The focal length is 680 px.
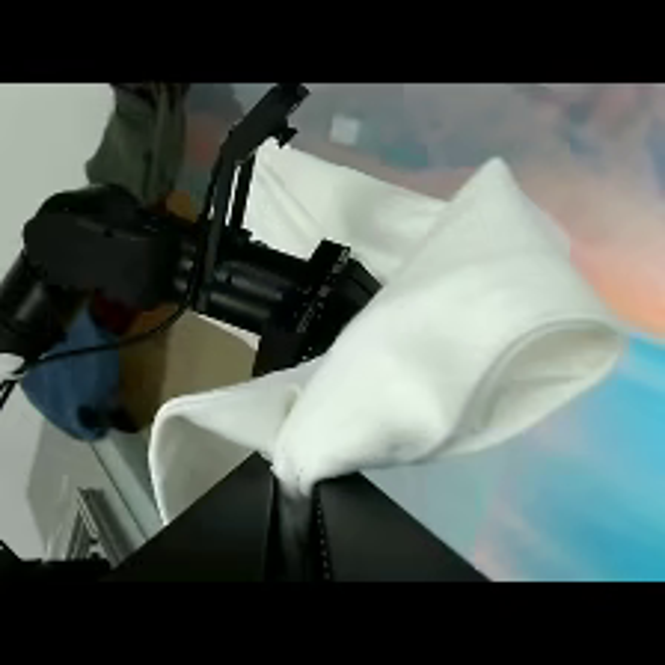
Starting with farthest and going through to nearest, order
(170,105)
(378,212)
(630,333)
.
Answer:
(170,105), (378,212), (630,333)

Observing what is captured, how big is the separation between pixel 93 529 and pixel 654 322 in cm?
77.8

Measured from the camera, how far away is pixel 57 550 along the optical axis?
44.13 inches

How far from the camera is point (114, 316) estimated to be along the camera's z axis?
36.54 inches

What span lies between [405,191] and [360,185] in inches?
1.90

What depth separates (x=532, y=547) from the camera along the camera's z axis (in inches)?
16.34

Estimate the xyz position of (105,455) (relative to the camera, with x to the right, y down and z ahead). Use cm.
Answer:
(-26.8, 12.6, 99.5)

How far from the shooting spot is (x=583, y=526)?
390 millimetres

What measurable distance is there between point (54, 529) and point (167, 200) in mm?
601

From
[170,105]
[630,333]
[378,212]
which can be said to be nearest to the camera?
[630,333]

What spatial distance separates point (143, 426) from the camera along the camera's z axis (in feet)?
2.98

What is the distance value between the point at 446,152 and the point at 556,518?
0.28 metres

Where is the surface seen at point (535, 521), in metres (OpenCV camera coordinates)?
(0.151, 0.092, 0.415)

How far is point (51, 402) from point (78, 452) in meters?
0.15

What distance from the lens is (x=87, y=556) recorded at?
0.97m

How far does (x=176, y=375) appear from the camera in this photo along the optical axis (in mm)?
843

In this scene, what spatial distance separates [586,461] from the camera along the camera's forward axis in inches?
15.46

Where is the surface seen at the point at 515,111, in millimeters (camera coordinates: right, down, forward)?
(155, -177, 467)

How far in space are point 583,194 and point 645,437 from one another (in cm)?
15.2

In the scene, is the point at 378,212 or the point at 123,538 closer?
the point at 378,212

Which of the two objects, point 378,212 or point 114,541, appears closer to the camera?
point 378,212

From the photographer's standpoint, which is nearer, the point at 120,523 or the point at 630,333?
the point at 630,333

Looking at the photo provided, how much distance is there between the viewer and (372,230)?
54.2cm
